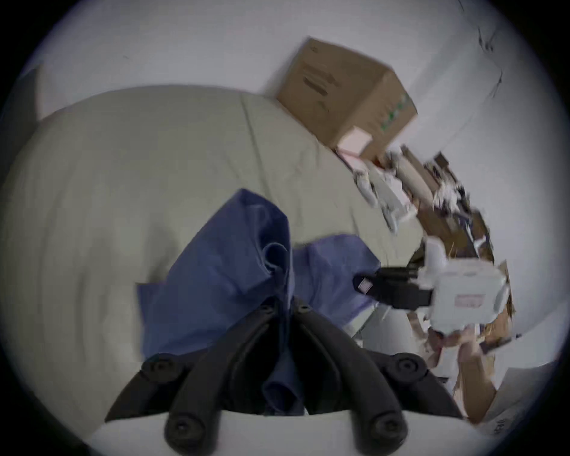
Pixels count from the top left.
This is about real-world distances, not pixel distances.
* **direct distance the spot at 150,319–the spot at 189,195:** 21.5 centimetres.
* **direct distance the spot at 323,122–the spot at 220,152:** 56.6 centimetres.
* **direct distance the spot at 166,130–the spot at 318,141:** 62.0 centimetres.
